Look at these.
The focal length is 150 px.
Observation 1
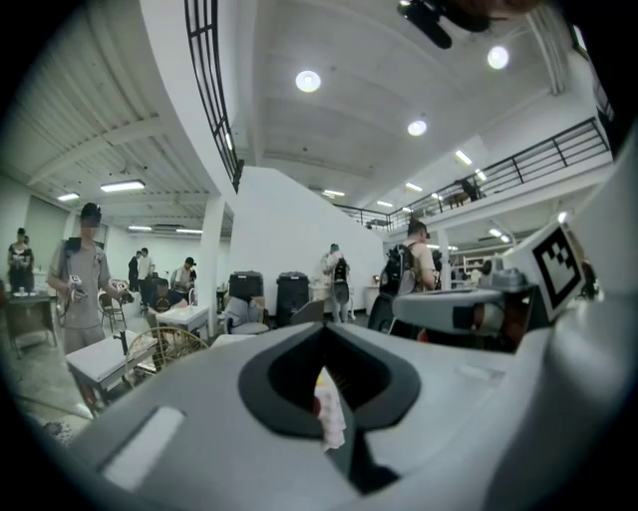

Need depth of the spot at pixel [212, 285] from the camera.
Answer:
around 2.05 m
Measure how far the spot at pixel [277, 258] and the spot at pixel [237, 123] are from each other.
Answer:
around 5.06 m
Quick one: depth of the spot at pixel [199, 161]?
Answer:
around 1.33 m
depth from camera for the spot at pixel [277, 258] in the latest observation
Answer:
around 3.23 m
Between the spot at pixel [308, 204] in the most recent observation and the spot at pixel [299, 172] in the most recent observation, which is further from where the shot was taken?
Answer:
the spot at pixel [299, 172] in the most recent observation
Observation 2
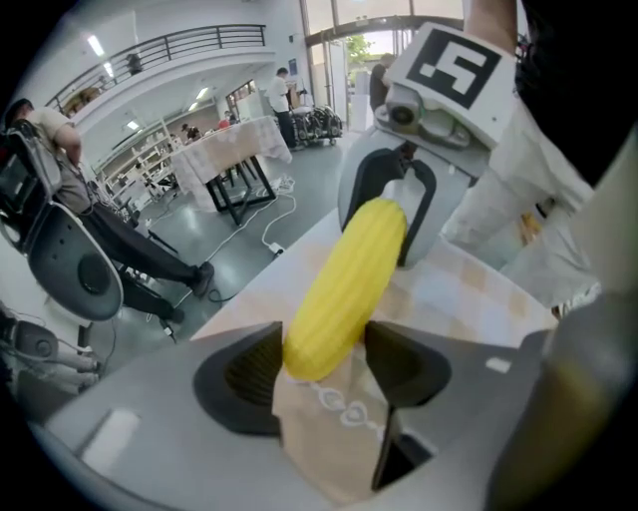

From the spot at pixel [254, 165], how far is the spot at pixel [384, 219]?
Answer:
around 1.39 m
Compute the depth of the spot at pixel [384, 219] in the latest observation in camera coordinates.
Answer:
around 0.11 m
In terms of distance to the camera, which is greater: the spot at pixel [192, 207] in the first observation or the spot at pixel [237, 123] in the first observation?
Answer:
the spot at pixel [237, 123] in the first observation
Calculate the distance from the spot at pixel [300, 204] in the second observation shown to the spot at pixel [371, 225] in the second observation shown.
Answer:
around 1.32 m
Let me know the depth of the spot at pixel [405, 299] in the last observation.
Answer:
around 0.12 m
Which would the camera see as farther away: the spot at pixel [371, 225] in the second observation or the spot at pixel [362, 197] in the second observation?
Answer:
the spot at pixel [362, 197] in the second observation
